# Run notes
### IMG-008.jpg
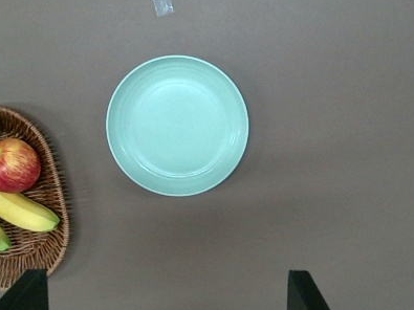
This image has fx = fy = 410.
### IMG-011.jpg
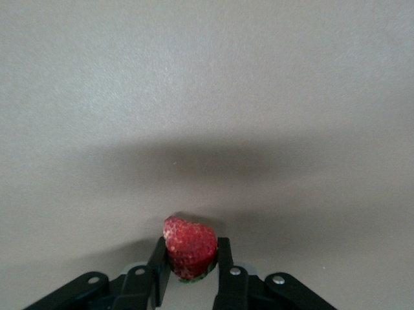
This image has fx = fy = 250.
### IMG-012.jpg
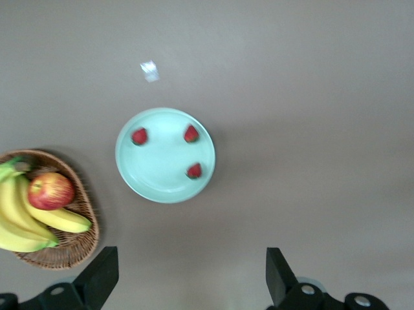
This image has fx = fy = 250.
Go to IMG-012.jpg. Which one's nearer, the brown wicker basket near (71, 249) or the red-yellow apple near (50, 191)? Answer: the red-yellow apple
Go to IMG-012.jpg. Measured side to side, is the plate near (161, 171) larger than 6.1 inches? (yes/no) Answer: yes
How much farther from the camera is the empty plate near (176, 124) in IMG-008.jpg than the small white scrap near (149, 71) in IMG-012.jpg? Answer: 3.9 inches
